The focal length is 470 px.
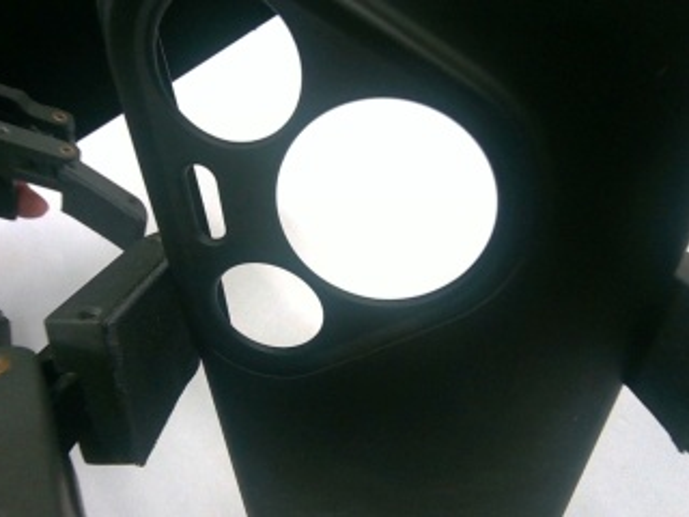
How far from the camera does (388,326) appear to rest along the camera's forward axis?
79mm

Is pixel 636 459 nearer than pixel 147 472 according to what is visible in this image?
Yes

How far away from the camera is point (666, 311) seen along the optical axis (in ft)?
0.25

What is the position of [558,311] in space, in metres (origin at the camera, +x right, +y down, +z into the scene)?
(0.035, 0.009, 0.075)

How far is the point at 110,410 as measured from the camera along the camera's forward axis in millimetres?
71

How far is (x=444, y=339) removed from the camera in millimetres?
78

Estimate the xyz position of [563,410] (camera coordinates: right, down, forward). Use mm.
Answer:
(40, 28, 85)

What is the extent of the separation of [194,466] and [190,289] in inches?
6.97

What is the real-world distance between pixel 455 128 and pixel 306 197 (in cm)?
11.4

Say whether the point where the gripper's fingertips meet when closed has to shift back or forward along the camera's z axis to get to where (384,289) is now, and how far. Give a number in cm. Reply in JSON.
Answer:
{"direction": "forward", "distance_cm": 14.4}

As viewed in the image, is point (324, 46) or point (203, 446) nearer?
point (324, 46)

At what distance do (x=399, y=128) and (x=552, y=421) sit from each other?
0.28m

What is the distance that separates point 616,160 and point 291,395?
0.07 metres

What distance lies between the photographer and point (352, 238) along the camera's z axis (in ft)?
0.94

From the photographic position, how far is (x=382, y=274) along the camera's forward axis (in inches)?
10.33

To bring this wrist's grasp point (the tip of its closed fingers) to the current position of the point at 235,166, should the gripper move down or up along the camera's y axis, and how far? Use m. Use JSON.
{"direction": "up", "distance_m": 0.020}

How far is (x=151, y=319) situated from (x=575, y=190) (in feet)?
0.22

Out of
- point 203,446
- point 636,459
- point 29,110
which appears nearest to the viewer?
point 636,459

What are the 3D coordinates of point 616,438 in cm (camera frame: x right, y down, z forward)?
(10.9, 7.2, 18.1)

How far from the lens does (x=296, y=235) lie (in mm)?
301

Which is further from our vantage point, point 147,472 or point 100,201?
point 147,472

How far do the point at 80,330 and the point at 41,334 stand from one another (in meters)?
0.29

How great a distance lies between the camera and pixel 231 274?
0.29 metres

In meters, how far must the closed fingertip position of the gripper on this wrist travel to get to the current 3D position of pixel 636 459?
0.14

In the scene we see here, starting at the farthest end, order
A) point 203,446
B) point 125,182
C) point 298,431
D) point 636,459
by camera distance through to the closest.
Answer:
point 125,182 → point 203,446 → point 636,459 → point 298,431

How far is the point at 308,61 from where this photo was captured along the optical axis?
63 millimetres

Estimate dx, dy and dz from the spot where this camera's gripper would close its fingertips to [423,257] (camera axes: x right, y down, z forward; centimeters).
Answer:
(3.1, -0.7, 15.0)
